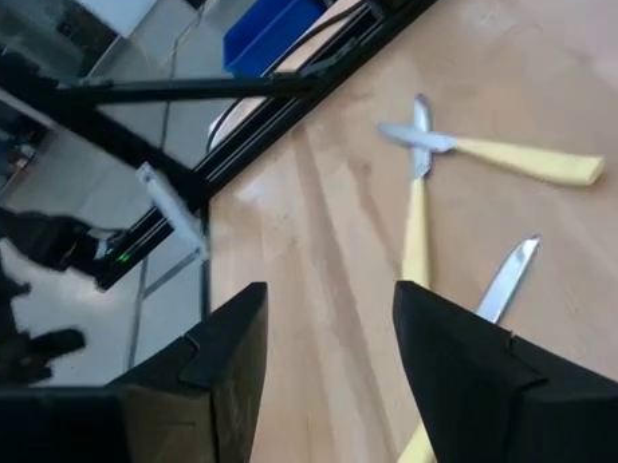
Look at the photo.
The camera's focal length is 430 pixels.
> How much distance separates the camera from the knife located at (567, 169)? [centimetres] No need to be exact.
28 cm
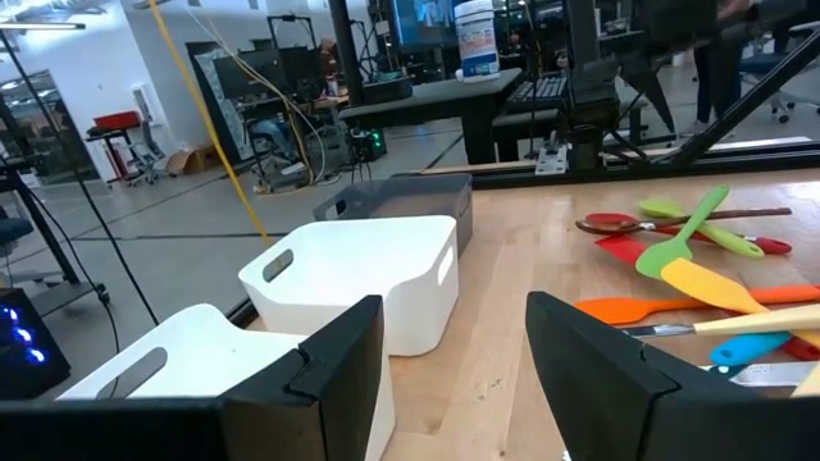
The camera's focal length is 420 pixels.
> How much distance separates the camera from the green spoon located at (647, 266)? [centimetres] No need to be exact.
37 cm
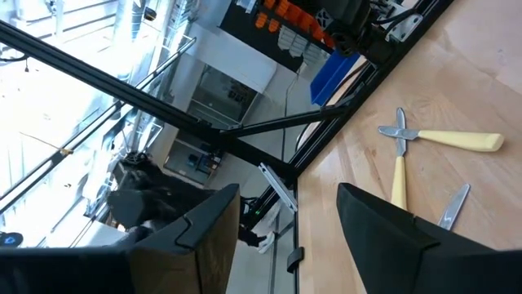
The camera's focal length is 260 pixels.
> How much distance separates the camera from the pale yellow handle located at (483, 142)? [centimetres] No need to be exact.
28 cm
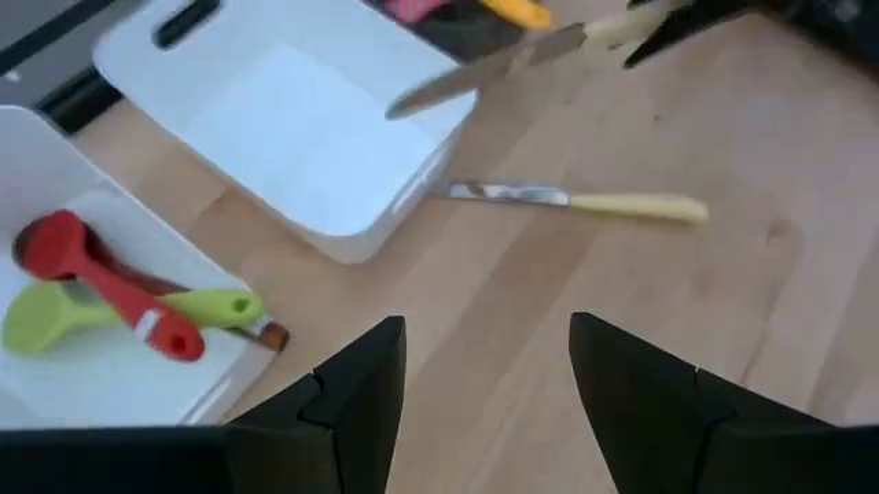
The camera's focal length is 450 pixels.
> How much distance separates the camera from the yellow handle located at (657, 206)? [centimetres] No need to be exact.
33 cm
